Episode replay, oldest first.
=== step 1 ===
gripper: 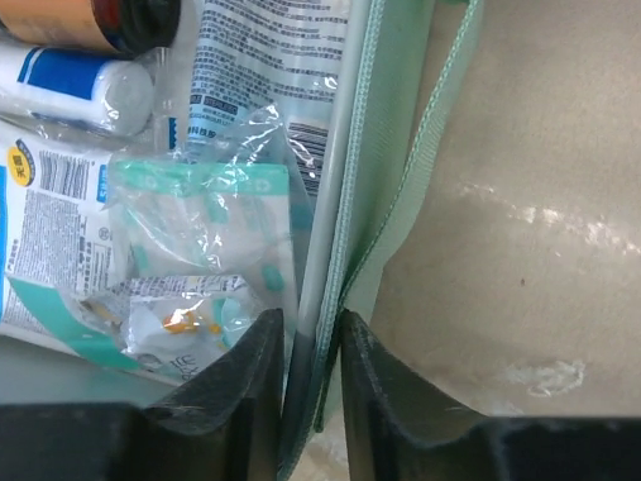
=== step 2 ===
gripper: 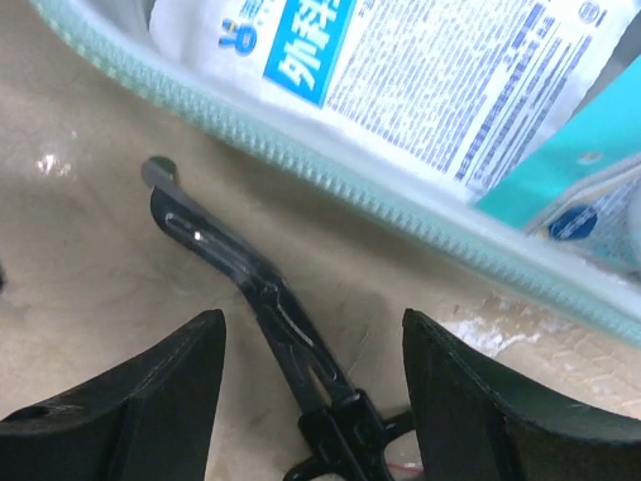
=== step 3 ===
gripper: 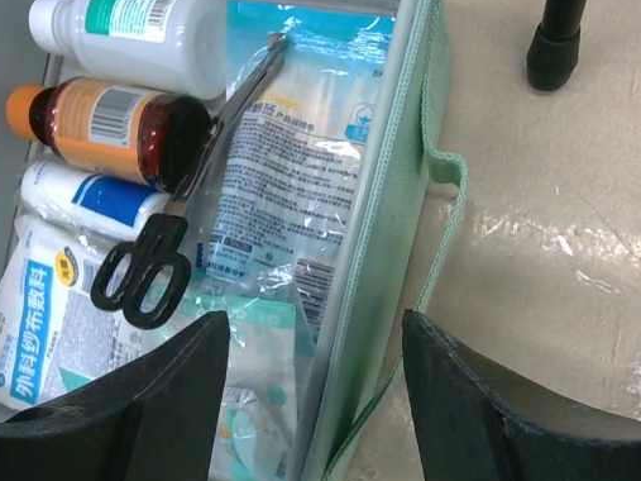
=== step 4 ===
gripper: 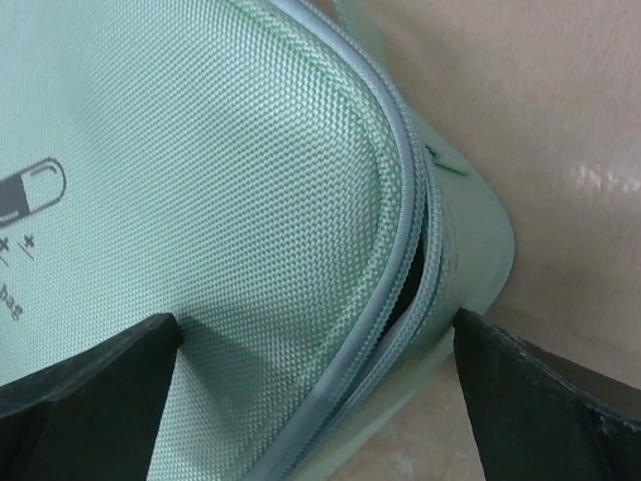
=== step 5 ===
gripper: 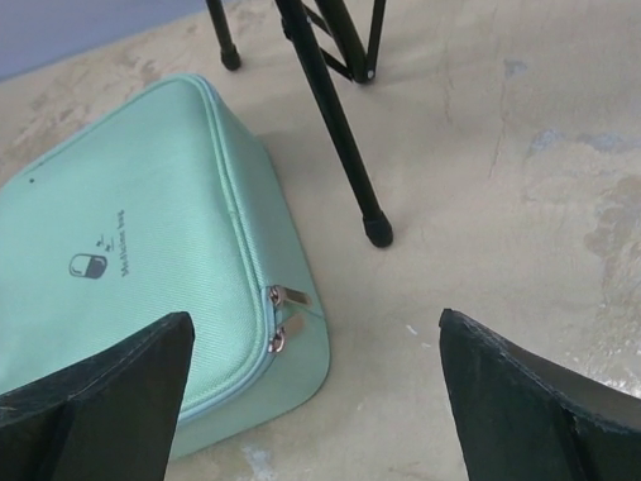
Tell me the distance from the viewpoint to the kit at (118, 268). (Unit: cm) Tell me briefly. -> Depth: 32.2 centimetres.
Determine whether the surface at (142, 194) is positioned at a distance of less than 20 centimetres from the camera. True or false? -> False
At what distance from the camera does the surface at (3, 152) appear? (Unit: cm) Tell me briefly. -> Estimated at 61.2 centimetres.
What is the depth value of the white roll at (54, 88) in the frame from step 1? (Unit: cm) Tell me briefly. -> About 20.0 centimetres from the camera.
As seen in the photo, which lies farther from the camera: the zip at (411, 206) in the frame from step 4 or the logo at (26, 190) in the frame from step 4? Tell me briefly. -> Looks like the logo.
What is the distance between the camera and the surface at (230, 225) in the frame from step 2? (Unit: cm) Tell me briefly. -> About 16.1 centimetres from the camera.
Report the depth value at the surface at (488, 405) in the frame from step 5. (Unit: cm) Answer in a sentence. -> That's 10.5 centimetres.
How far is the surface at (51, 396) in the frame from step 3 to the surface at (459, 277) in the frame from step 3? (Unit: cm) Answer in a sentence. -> The distance is about 20.9 centimetres.
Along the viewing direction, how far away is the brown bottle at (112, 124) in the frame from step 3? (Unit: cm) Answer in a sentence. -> It's roughly 21.5 centimetres from the lens.
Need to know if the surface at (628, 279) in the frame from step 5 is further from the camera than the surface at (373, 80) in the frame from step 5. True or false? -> False
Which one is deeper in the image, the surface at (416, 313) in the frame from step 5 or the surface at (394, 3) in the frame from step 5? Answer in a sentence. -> The surface at (394, 3) in the frame from step 5 is the more distant one.
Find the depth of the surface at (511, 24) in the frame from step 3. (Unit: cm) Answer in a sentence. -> The surface at (511, 24) in the frame from step 3 sits about 21.5 centimetres away.
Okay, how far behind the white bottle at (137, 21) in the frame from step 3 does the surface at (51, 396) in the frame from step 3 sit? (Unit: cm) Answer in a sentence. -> I'd say 3.4 centimetres.
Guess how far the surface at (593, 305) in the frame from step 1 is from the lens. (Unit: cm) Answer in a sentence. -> Its depth is about 18.5 centimetres.
